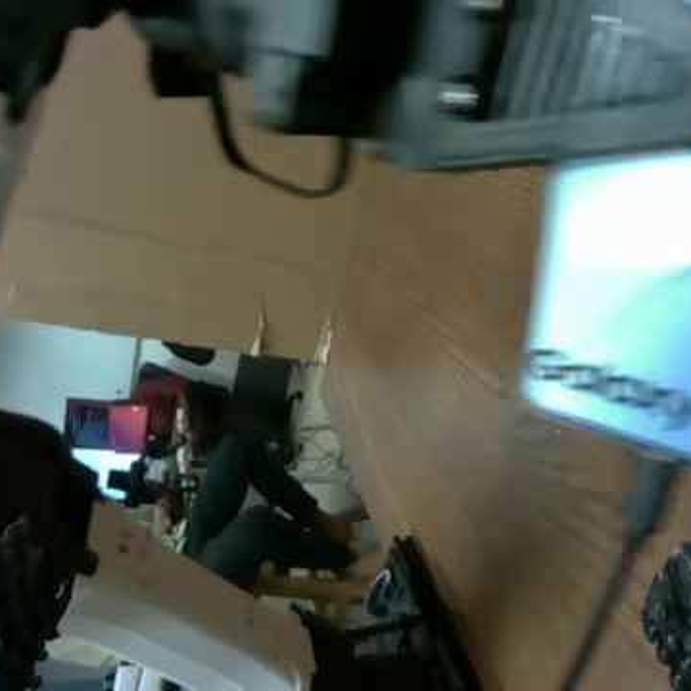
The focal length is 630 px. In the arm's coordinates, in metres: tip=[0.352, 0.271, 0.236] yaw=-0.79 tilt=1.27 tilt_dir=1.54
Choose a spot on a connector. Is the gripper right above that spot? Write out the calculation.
Connector: pixel (645, 494)
Going straight down, the gripper lands: right of the picture
Offset right in the picture ≈ -0.178 m
Offset up in the picture ≈ 0.040 m
Picture right, in the arm's axes = (cos(yaw), sin(yaw)) = (cos(-0.79), sin(-0.79)) = (0.704, -0.710)
Picture up, in the arm's axes = (-sin(yaw), cos(yaw)) = (0.710, 0.704)
Move = offset right * picture right + offset up * picture up = -0.178 * (0.704, -0.710) + 0.040 * (0.710, 0.704) = (-0.097, 0.155) m
Goal = tip + move = (0.352, 0.271) + (-0.097, 0.155) = (0.255, 0.426) m
Distance to move = sqrt((-0.097)^2 + 0.155^2) = 0.183 m
Lined up (within 0.02 m)? 0.183 >= 0.02, so no
